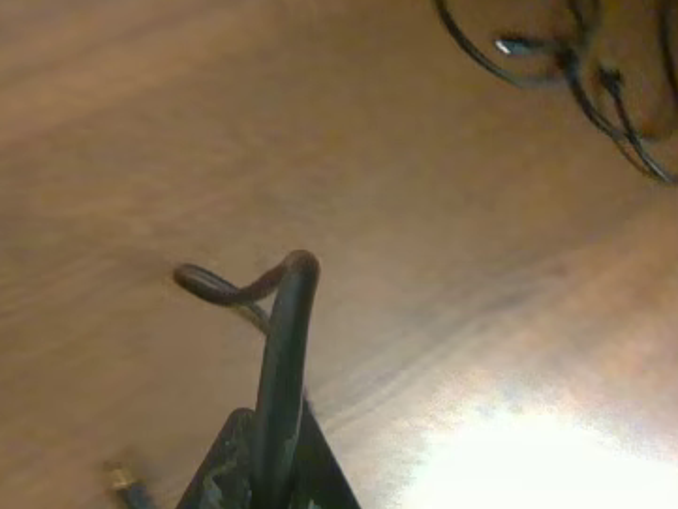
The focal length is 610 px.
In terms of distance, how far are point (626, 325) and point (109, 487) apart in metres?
0.419

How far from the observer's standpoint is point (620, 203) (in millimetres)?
556

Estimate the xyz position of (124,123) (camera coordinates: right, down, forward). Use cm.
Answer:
(-14.8, -9.0, 40.5)

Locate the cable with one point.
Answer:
[282, 331]

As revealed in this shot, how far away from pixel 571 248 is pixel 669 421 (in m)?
0.160

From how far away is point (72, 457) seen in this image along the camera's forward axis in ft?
1.154

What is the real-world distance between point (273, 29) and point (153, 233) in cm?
18.9

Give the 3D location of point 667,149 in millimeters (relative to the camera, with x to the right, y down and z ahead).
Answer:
(305, -99, 593)

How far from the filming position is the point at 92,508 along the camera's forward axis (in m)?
0.351

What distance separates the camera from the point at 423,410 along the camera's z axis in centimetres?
44.3

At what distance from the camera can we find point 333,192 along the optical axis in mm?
453

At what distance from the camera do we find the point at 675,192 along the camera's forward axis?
58.5 cm

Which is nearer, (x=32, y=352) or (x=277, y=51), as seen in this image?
(x=32, y=352)

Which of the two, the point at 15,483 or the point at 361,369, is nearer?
the point at 15,483

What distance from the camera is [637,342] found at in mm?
530

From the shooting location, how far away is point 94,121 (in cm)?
39.7

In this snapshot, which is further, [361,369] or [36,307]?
[361,369]

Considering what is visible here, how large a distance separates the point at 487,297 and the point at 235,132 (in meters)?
0.229
